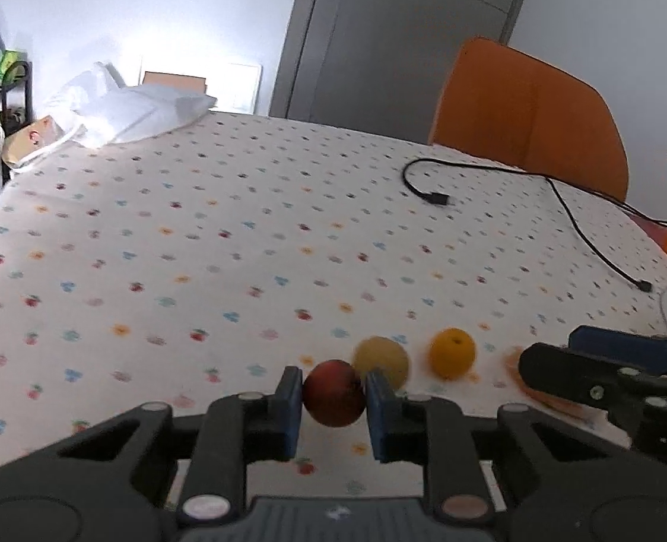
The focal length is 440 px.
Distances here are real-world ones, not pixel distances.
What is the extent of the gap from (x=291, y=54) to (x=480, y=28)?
0.769m

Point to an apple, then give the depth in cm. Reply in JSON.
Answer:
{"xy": [334, 393], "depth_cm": 13.4}

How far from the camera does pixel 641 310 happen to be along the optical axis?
334 mm

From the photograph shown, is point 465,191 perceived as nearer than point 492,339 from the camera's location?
No

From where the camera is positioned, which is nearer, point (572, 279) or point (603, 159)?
point (572, 279)

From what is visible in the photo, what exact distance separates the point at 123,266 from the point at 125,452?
0.558ft

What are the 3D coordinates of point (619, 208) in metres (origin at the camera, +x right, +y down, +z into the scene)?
(0.450, -0.099, 0.586)

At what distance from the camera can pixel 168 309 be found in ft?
0.673

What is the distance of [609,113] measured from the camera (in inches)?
29.39

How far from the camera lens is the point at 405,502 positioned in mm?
60

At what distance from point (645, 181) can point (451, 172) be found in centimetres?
88.5

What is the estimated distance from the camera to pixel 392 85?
1.623 m

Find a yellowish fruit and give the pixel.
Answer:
[382, 361]

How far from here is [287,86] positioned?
1561mm

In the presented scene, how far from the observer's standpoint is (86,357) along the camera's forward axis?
169mm

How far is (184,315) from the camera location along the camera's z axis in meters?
0.205

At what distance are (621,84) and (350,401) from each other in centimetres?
136.6

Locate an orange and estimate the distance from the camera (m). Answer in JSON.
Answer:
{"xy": [452, 353], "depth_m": 0.206}

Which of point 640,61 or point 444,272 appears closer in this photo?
point 444,272

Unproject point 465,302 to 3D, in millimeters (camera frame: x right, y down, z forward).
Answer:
(84, 20, 272)

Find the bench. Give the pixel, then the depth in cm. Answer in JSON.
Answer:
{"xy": [224, 245], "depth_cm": 25.7}
